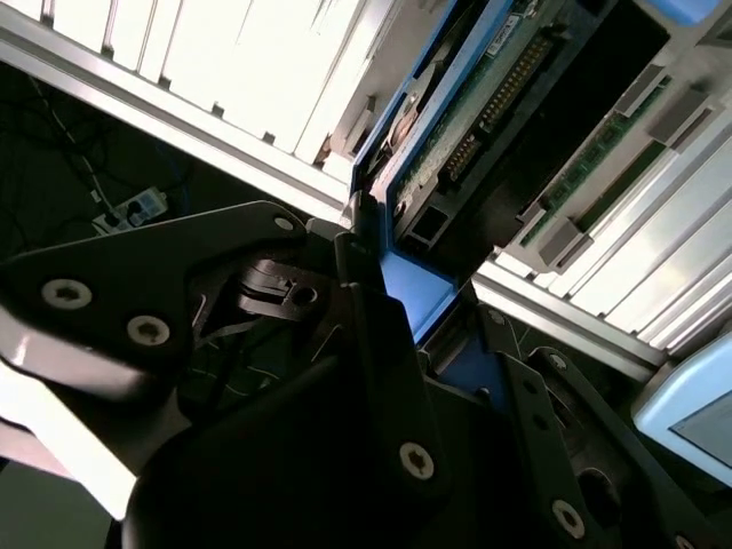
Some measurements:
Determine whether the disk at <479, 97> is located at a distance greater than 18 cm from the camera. no
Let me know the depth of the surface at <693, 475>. about 182.0 cm
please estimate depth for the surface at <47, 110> about 116.1 cm
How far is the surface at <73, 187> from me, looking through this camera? about 126.3 cm
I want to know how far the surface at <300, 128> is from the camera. about 32.7 cm
